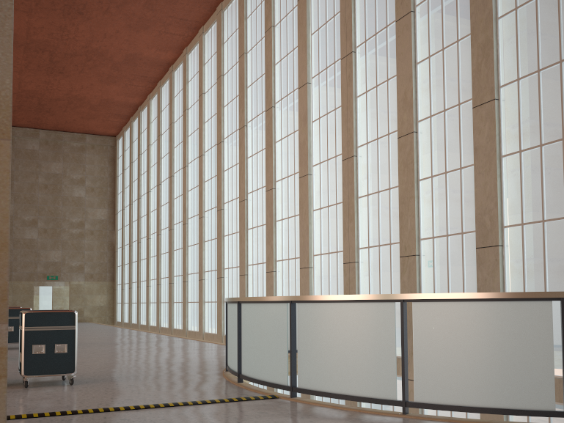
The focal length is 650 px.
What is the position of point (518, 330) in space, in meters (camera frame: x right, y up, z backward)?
(3.17, -1.59, -8.49)

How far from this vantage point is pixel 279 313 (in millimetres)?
11466

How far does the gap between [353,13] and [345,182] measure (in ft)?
18.4

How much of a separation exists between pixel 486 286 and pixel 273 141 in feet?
47.1

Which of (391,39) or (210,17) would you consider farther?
(210,17)

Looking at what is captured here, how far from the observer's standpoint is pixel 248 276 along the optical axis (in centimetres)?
2997

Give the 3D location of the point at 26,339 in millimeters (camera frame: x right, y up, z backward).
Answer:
(-5100, -2547, -12941)

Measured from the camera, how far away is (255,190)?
29.6 meters

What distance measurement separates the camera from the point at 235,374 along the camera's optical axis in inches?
530

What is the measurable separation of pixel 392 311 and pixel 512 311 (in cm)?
173

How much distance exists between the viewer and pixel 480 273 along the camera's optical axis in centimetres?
1556

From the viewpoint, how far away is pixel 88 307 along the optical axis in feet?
194

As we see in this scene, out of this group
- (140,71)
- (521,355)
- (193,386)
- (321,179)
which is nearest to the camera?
(521,355)

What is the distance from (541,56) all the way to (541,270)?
15.5 ft

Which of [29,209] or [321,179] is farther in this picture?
[29,209]

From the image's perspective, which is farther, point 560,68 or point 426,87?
point 426,87

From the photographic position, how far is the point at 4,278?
287 inches

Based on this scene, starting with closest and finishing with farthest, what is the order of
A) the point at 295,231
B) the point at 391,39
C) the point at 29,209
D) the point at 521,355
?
the point at 521,355, the point at 391,39, the point at 295,231, the point at 29,209

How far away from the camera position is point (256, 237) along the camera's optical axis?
96.3 ft

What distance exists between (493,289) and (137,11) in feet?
90.5

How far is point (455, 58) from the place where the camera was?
17.2m

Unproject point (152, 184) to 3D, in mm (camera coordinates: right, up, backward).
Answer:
(-9467, 1956, -48324)

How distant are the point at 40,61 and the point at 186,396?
3729cm
